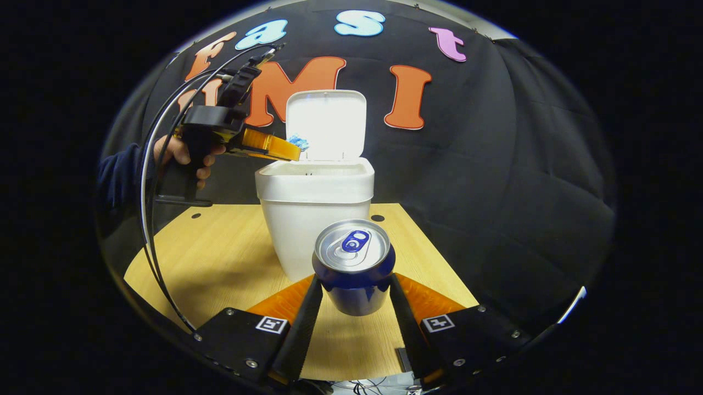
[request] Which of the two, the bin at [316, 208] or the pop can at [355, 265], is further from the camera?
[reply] The bin.
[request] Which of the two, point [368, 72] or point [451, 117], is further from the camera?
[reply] Point [451, 117].
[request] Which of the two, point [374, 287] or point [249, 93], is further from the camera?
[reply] Point [249, 93].
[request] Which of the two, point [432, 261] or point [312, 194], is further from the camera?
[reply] Point [432, 261].
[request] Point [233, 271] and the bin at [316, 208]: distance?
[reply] About 327 mm.
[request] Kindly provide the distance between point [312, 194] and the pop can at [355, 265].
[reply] About 162 mm.
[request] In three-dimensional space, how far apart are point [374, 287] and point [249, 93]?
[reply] About 650 mm.
